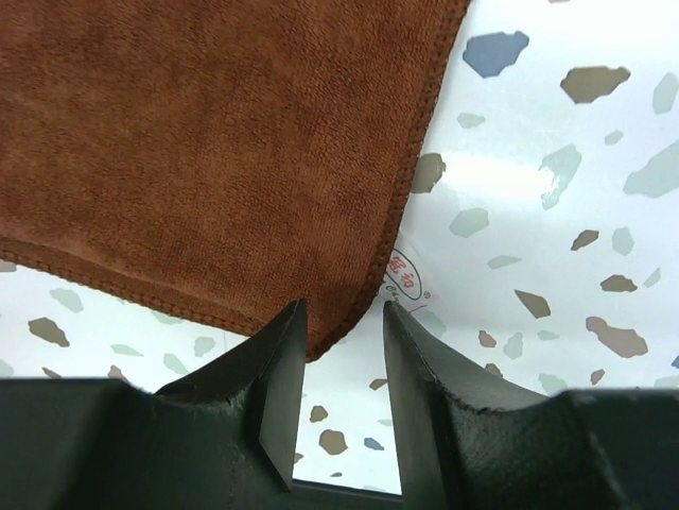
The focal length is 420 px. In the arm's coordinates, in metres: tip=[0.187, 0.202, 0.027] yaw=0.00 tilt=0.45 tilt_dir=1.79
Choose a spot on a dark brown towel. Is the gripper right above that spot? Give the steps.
Dark brown towel: at (208, 156)
Where the gripper would land: (347, 296)
Gap right in the image ~ -0.047 m
Gap up in the image ~ 0.052 m
Image right, in the arm's axes = (cos(yaw), sin(yaw)) = (cos(0.00), sin(0.00)) = (1.000, 0.000)
Image up, in the arm's axes = (-sin(yaw), cos(yaw)) = (0.000, 1.000)
Move = gap right * image right + gap up * image up = -0.047 * (1.000, 0.000) + 0.052 * (0.000, 1.000) = (-0.047, 0.052) m
Target = tip + move = (0.187, 0.202) + (-0.047, 0.052) = (0.140, 0.254) m
Length of the move = sqrt((-0.047)**2 + 0.052**2) = 0.070 m
Lined up (within 0.02 m)? 0.070 >= 0.02, so no
